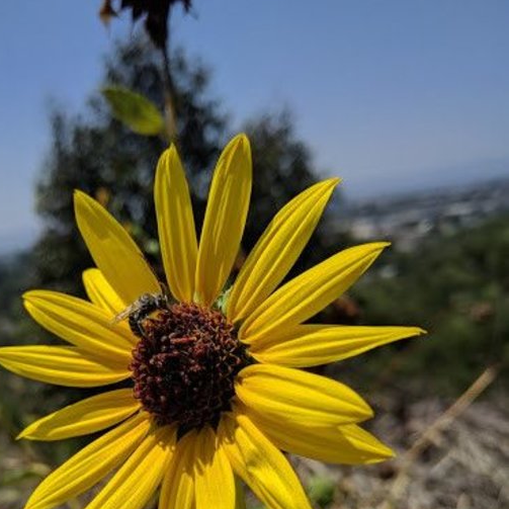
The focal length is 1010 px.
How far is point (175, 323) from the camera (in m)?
0.228
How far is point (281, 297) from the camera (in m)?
0.209
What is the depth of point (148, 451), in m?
0.222
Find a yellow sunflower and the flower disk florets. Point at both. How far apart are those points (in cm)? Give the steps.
Yellow sunflower: at (197, 369), depth ≈ 21.9 cm
Flower disk florets: at (187, 366), depth ≈ 22.0 cm
Difference across the image ≈ 0.2 cm
Depth difference = 22.0 - 21.9 = 0.1 cm
Distance = √(difference across the image² + depth difference²) = √(0.2² + 0.1²) = 0.2 cm
